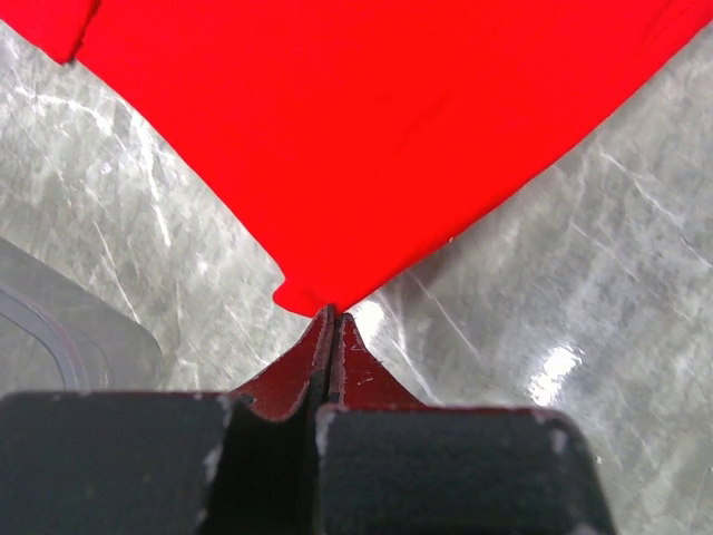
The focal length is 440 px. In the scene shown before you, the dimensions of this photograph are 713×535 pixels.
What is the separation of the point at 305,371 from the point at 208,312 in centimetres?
17.5

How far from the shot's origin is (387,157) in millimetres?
211

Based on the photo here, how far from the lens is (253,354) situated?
0.798 feet

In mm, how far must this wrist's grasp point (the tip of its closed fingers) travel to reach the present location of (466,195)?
91

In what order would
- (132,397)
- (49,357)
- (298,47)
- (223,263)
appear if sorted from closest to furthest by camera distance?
1. (132,397)
2. (298,47)
3. (223,263)
4. (49,357)

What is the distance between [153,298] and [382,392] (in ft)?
0.719

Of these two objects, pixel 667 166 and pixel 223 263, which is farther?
pixel 223 263

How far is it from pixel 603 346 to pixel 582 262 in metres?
0.039

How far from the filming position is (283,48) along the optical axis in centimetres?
22.7

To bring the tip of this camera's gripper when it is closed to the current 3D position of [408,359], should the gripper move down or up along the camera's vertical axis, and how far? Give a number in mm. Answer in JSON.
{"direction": "down", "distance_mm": 27}

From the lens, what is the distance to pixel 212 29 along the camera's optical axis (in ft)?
0.792

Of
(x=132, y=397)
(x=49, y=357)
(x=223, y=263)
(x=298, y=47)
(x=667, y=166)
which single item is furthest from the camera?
(x=49, y=357)

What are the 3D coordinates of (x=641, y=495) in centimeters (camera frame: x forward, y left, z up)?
(19.4, -12.9, -10.1)

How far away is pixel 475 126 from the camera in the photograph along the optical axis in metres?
0.199

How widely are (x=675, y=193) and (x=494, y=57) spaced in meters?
0.099

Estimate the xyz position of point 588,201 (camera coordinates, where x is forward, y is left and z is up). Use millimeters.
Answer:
(197, -107, 31)

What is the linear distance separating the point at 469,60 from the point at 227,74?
0.129m

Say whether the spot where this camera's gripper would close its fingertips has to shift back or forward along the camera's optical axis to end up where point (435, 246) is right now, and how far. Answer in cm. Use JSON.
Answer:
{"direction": "forward", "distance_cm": 5.5}

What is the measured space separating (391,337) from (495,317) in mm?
52

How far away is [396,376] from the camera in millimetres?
222

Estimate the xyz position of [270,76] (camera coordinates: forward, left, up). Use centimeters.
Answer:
(22.9, 4.5, 10.2)

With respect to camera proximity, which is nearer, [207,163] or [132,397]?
[132,397]

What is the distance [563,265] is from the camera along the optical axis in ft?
0.658

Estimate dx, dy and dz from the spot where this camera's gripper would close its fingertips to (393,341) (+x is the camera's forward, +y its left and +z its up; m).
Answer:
(0.073, -0.026, -0.019)

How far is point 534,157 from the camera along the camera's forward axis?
193mm

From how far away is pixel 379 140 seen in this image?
0.697 ft

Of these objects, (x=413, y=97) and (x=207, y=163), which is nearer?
(x=413, y=97)
